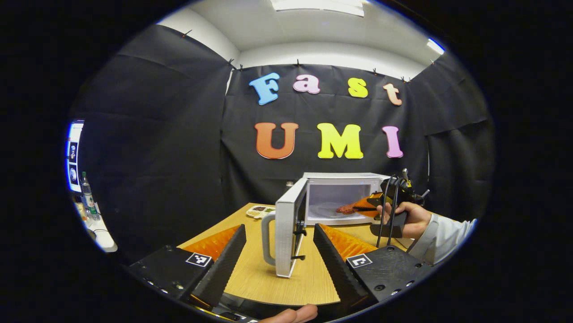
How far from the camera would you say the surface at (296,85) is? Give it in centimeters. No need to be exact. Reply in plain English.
100 cm or so.
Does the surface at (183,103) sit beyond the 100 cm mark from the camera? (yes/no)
no
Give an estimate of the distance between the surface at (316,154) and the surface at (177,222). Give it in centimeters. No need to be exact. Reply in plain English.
Approximately 102 cm.
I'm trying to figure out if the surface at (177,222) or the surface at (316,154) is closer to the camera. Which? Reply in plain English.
Going with the surface at (177,222).
